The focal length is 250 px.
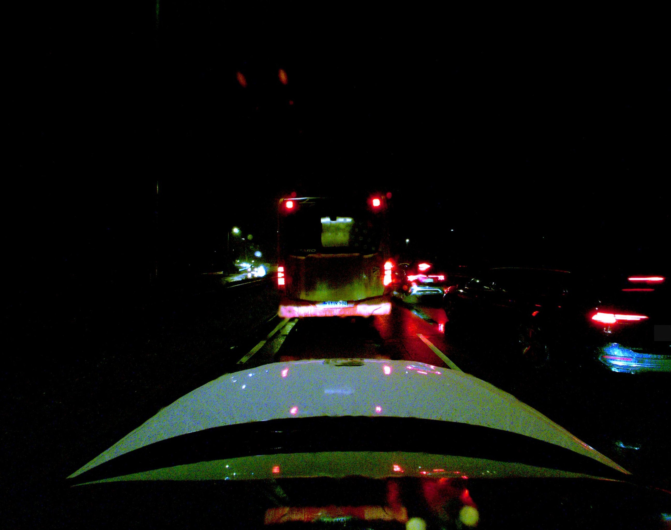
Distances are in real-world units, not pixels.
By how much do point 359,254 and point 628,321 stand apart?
13.1ft

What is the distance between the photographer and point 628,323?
281 centimetres

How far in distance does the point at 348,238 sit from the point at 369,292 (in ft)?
4.08

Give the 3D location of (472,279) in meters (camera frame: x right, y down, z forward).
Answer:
(3.02, 0.36, 5.74)

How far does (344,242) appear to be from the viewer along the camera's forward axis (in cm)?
551

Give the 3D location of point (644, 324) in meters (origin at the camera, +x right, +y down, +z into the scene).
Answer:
(3.42, 0.68, 2.82)

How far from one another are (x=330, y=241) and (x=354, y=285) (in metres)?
1.07

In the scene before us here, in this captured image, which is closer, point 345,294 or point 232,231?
point 345,294

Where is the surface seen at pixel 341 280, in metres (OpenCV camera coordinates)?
(0.04, 0.38, 5.48)

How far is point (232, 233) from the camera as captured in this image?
55818 mm

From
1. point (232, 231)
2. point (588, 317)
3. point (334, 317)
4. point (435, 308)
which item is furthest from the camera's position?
point (232, 231)

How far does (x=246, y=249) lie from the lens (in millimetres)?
60829

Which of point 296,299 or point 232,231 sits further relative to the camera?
point 232,231

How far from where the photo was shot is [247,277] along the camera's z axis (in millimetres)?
12450

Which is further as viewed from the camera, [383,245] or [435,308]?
[435,308]

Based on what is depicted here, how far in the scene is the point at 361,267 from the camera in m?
5.52

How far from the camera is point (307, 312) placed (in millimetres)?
5505

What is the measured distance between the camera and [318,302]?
5521 mm

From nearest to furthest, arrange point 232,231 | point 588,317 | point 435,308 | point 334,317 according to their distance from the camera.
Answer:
point 588,317 < point 334,317 < point 435,308 < point 232,231

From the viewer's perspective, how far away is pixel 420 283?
1002cm

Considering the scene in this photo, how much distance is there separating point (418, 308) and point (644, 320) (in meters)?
5.78

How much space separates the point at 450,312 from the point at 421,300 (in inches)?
133

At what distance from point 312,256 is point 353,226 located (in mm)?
1106
